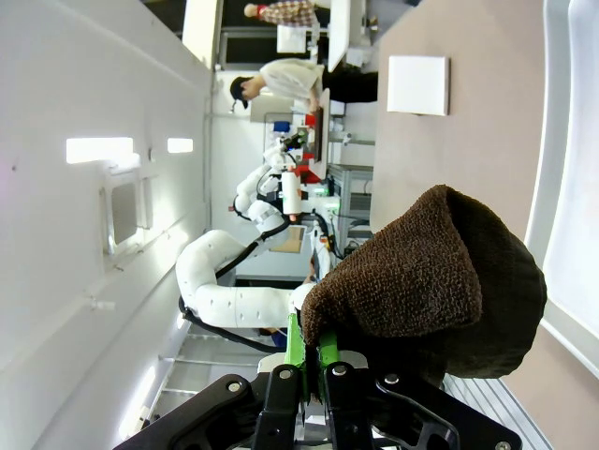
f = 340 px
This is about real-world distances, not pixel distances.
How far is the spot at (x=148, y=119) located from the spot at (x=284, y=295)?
~10.3 ft
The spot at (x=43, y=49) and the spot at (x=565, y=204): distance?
I get 7.8 ft.
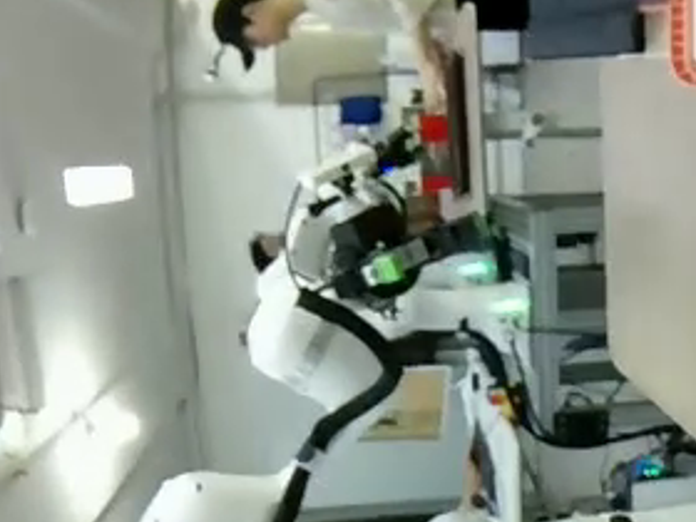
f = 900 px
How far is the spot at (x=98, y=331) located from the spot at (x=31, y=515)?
~4.0 ft
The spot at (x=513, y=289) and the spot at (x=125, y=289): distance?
I get 9.8 ft.
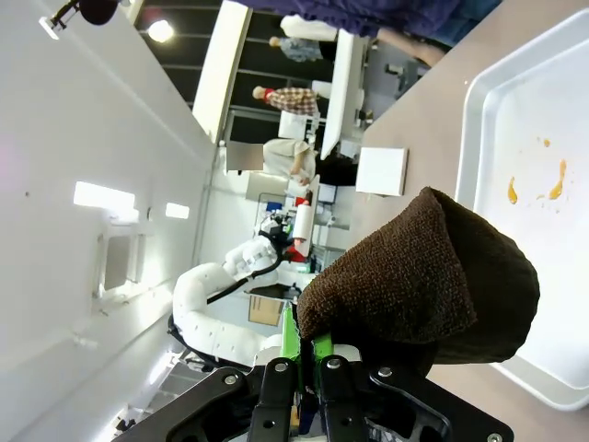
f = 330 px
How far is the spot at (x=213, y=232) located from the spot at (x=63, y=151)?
~13.9 ft
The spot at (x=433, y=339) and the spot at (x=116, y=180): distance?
I get 10.2 ft.
